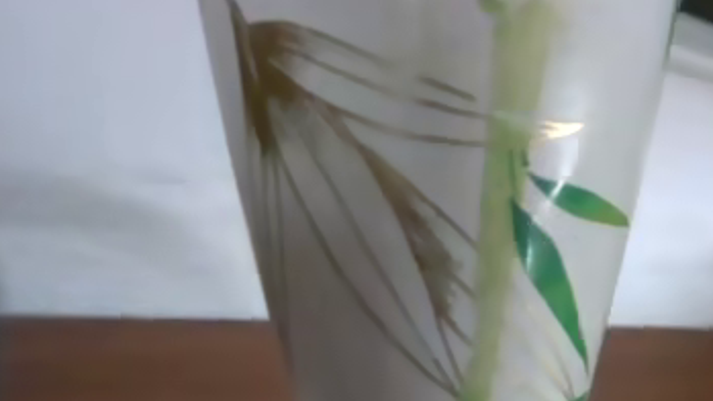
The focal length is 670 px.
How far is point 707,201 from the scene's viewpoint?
673 millimetres

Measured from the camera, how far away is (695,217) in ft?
2.258

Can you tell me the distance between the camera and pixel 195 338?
61.8cm

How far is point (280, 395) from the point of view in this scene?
23.77 inches

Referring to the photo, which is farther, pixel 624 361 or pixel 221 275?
pixel 624 361

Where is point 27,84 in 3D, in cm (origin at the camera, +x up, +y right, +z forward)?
(6.7, -19.3, 43.0)

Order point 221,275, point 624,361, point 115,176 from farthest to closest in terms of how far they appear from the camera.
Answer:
point 624,361 > point 221,275 > point 115,176

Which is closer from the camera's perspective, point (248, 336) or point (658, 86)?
point (658, 86)

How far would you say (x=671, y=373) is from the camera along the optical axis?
81.6 cm

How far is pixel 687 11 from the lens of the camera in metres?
0.532

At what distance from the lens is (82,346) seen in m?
0.577

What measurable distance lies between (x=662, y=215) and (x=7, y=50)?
1.949 ft

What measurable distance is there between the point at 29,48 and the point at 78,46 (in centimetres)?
2.5

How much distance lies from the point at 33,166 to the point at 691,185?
581 mm

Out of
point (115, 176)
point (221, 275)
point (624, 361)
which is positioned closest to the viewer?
point (115, 176)

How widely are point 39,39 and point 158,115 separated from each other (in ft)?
0.264

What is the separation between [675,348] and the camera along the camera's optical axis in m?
0.855

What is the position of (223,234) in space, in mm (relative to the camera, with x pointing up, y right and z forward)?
(-29, -105, 561)

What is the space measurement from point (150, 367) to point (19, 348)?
3.85 inches

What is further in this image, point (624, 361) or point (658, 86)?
point (624, 361)

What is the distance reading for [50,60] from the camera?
419 mm

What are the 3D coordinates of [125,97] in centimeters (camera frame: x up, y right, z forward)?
(6.4, -14.3, 44.8)

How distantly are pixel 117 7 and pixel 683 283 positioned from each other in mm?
706
